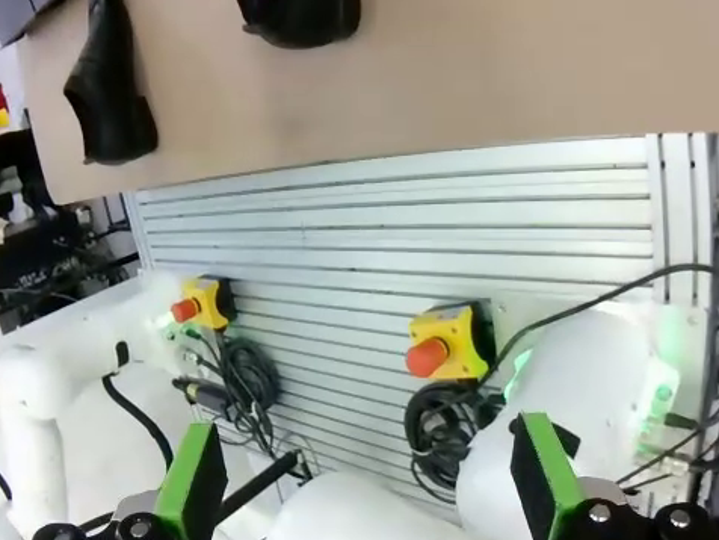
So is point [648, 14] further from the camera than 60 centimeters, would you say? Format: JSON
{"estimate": false}
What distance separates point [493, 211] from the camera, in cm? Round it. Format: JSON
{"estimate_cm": 59}
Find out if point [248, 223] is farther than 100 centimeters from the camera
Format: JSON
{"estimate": false}
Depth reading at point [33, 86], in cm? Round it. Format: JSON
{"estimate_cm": 91}
